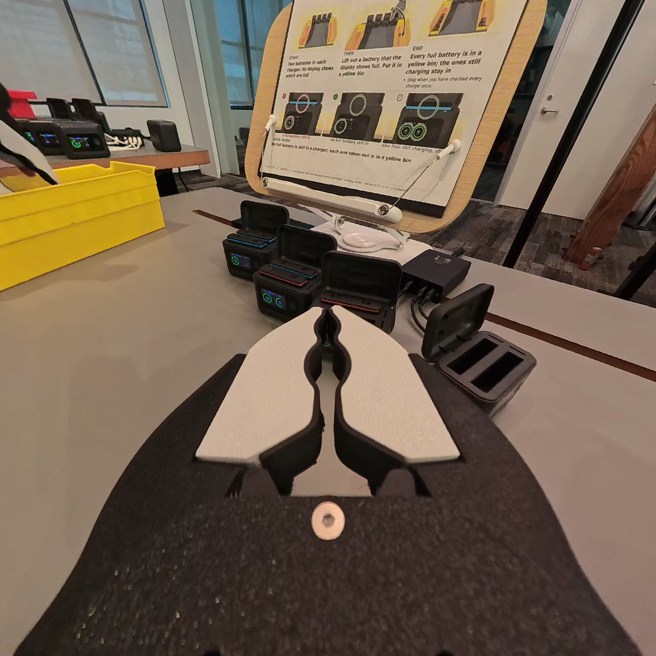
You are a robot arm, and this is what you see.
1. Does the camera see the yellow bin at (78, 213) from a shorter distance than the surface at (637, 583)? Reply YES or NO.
NO
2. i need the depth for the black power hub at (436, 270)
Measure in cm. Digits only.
37.5
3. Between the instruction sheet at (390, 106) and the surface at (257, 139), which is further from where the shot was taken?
surface at (257, 139)
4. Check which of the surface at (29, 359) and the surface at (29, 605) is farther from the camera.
surface at (29, 359)
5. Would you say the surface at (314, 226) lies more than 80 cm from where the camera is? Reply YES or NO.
NO
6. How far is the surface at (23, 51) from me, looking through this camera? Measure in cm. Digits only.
244.1
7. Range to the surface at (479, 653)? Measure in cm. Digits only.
3.6
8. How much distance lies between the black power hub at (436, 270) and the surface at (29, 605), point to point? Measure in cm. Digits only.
43.8
